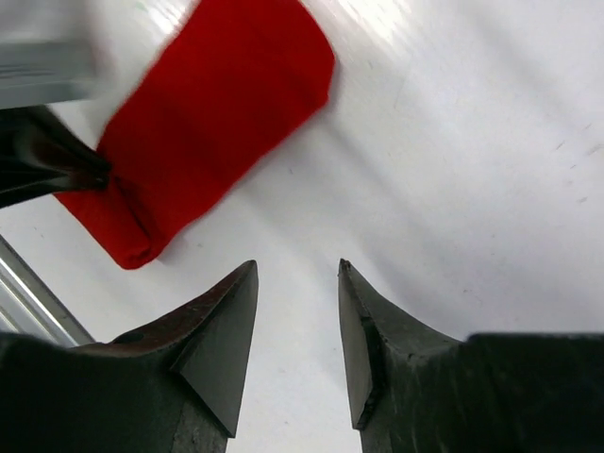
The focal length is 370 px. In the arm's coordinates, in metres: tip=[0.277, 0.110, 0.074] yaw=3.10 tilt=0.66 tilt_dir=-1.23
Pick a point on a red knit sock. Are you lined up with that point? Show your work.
Red knit sock: pixel (243, 75)
Going straight down, the gripper lands at: (334, 227)
Error right in the image: about -0.049 m
Error up in the image: about 0.082 m
Image right, in the arm's axes = (cos(yaw), sin(yaw)) = (cos(3.10), sin(3.10)) = (-0.999, 0.042)
Image up, in the arm's axes = (-sin(yaw), cos(yaw)) = (-0.042, -0.999)
Move = error right * image right + error up * image up = -0.049 * (-0.999, 0.042) + 0.082 * (-0.042, -0.999) = (0.046, -0.084) m
Goal = tip + move = (0.277, 0.110) + (0.046, -0.084) = (0.323, 0.026) m
Distance to move = sqrt(0.046^2 + (-0.084)^2) = 0.096 m
Lined up (within 0.02 m)? 0.096 >= 0.02, so no
